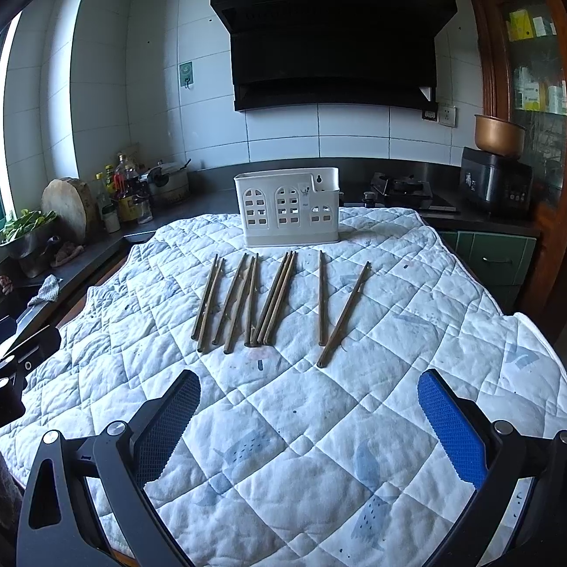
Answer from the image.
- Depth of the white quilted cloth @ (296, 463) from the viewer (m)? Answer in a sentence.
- The estimated depth of the white quilted cloth @ (296, 463) from the camera is 0.182 m.
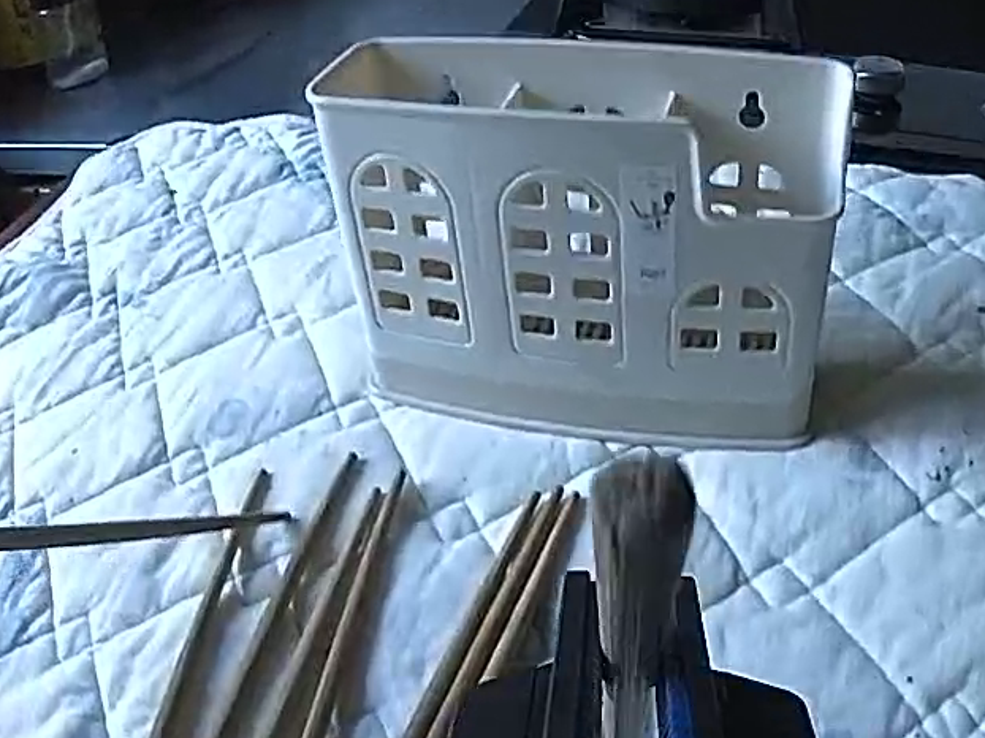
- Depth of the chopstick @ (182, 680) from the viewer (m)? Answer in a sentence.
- The estimated depth of the chopstick @ (182, 680) from the camera is 0.301 m.
